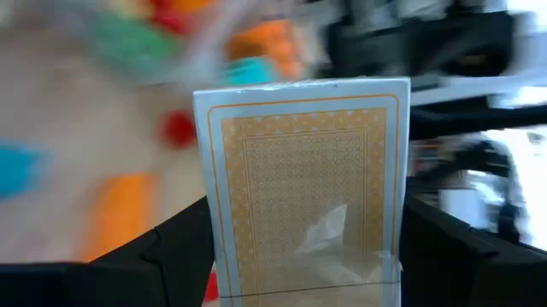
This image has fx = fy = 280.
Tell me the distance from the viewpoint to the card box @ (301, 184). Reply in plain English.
Its depth is about 9 centimetres.

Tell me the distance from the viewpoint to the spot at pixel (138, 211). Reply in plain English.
Its depth is about 24 centimetres.

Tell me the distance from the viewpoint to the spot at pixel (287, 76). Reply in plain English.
Its depth is about 37 centimetres.

